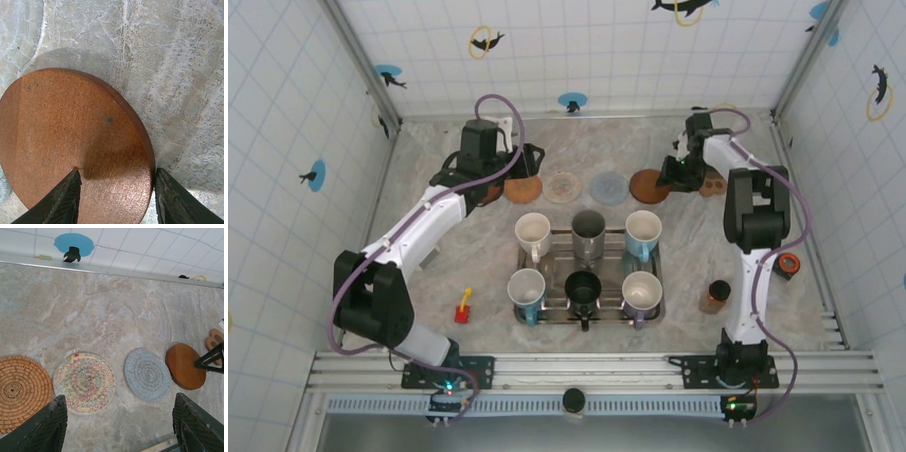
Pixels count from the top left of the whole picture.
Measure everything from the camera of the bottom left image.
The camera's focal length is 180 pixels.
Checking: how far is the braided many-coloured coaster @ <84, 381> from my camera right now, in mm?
310 mm

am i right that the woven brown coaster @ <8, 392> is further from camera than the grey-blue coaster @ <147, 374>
Nope

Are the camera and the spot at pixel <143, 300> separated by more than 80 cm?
Nope

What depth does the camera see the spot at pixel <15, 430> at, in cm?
6.2 cm

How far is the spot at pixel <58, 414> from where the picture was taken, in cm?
8.2 cm

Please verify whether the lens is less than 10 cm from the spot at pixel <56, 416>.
Yep

